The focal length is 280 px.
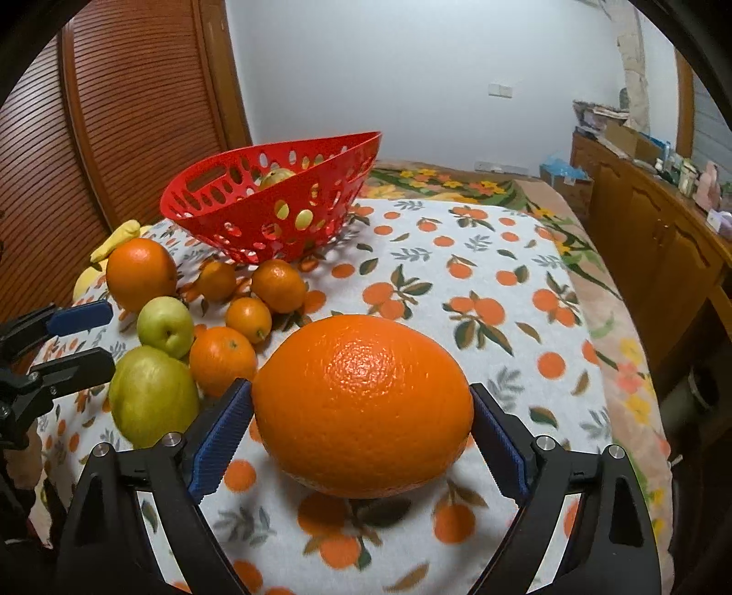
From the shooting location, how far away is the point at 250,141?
2026 millimetres

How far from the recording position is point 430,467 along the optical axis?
0.082m

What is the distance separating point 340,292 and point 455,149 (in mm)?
2035

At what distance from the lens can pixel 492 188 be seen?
102.2 cm

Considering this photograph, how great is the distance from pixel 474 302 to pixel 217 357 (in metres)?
0.182

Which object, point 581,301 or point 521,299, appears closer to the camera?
point 521,299

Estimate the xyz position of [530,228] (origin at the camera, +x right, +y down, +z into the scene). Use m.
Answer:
(0.198, -0.087, 0.273)

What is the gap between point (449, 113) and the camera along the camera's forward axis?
5.180 ft

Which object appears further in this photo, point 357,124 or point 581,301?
point 357,124

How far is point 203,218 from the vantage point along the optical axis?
0.177m

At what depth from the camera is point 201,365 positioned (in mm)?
145

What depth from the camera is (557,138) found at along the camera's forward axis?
1395 mm

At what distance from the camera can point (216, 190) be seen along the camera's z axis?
32.0cm

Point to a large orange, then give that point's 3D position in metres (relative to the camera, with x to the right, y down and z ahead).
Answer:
[362, 402], at (0.001, 0.030, 0.080)

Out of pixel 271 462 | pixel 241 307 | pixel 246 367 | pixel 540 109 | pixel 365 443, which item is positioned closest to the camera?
pixel 365 443

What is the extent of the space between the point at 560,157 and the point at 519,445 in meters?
2.319

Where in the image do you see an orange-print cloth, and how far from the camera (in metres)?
(480, 284), 0.217 metres

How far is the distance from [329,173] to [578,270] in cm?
73.8

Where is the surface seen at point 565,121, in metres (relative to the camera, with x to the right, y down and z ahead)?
(1.472, -1.297, 1.271)

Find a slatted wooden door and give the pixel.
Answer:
(119, 119)
